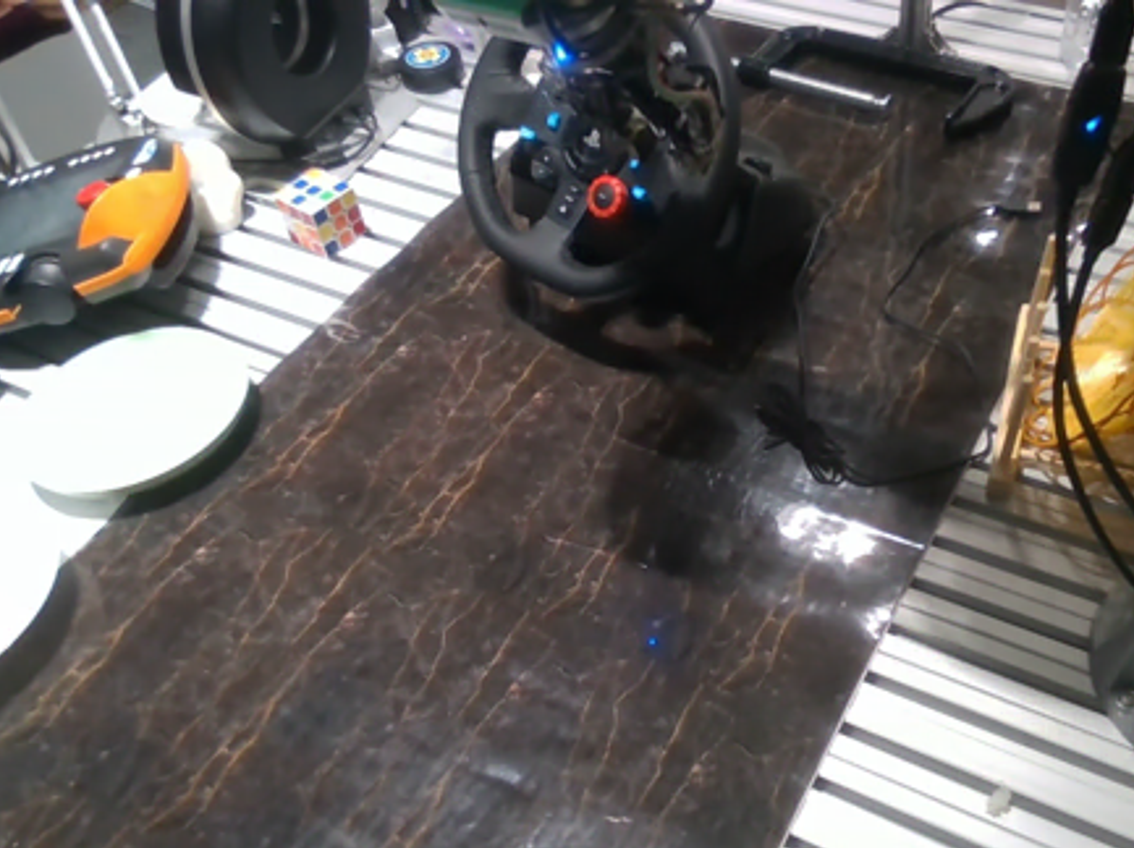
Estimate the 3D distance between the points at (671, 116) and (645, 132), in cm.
7.8
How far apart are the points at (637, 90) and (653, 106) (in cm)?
1.6
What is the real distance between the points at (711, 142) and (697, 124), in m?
0.021
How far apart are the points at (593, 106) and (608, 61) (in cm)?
11.5
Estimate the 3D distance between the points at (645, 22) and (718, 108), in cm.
8.0
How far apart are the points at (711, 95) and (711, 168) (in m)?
0.086
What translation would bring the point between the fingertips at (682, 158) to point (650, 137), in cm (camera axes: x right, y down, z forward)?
-2.4, -1.7, 0.5
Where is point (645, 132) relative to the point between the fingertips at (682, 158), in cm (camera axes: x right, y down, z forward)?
-2.8, -1.9, -0.2
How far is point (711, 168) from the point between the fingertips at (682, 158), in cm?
3.6
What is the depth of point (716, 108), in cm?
81.9
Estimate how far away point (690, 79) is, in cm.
79.8
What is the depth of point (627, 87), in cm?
81.5
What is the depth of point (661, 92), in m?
0.808
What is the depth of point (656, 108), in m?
0.827
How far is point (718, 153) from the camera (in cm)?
88.0
